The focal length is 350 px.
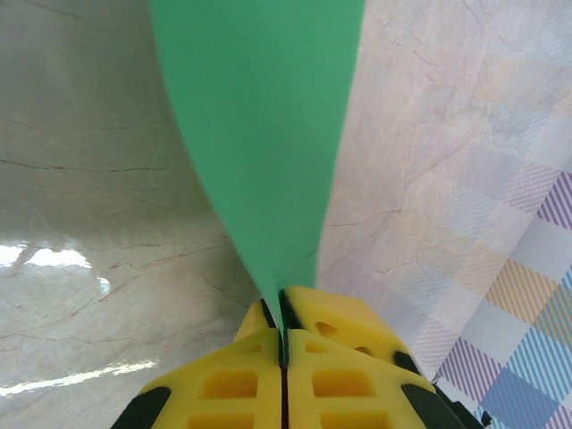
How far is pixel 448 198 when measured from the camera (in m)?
0.27

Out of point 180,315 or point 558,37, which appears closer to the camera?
point 180,315

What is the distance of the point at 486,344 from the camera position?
647 mm

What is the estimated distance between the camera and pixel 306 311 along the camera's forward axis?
107 millimetres

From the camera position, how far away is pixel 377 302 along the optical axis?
0.897 feet

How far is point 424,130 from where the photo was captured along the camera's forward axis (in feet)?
0.65

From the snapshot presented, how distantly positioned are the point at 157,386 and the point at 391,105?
153 millimetres

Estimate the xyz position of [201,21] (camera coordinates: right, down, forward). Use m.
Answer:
(-0.021, -0.052, 0.093)

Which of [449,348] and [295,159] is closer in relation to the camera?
[295,159]

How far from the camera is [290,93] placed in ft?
0.41

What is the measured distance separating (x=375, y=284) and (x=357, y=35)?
0.574 feet

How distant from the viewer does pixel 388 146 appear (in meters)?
0.18

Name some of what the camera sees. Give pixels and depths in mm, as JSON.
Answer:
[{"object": "paper", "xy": [268, 134], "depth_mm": 126}]

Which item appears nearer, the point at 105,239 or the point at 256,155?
the point at 105,239

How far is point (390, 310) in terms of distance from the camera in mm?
303

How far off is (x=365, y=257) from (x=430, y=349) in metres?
0.36

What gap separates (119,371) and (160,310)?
2.8 cm

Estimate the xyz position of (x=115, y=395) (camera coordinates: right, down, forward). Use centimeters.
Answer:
(-6.4, 6.9, 13.4)
